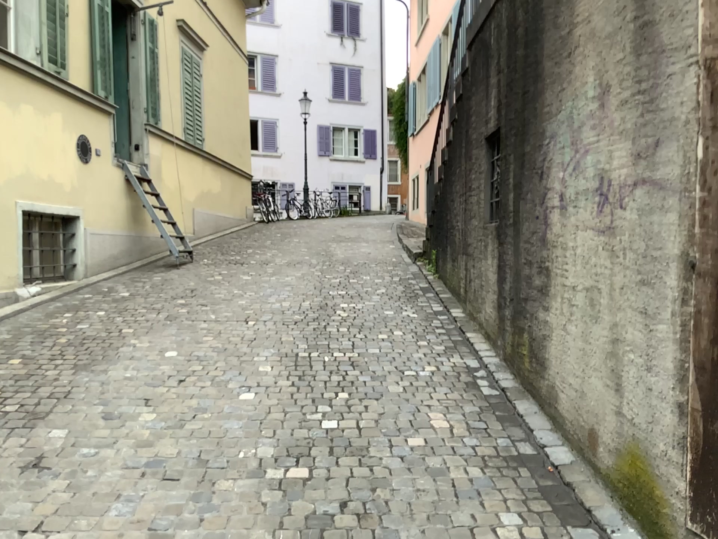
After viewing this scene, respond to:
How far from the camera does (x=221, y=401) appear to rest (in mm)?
3723

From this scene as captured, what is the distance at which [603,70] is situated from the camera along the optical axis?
2684 millimetres

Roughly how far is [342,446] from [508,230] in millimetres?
2026

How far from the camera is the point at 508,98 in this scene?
14.1ft

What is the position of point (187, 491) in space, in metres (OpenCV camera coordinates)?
(-0.75, 1.01, 2.68)

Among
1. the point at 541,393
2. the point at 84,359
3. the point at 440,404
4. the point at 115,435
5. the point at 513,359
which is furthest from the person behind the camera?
the point at 84,359

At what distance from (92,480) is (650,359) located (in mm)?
2484

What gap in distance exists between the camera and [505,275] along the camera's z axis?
4344mm

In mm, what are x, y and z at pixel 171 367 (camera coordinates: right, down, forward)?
(-1345, 723, 4359)

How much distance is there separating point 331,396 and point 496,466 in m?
1.23

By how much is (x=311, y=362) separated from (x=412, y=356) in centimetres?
81

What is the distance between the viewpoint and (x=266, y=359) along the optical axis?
15.0ft

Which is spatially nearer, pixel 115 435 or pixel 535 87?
pixel 115 435

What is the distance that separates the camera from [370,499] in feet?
8.75

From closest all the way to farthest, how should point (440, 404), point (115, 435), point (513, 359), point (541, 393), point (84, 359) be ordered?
point (115, 435) < point (541, 393) < point (440, 404) < point (513, 359) < point (84, 359)

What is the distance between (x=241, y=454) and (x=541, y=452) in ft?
5.15

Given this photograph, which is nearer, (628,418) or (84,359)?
(628,418)

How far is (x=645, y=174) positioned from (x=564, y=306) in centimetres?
103

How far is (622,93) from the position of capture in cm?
249

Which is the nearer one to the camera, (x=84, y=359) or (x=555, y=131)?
(x=555, y=131)

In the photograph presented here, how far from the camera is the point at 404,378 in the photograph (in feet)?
13.8

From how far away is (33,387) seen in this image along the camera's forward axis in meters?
3.77

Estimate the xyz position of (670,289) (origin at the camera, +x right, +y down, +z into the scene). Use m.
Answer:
(1.15, 0.07, 2.13)
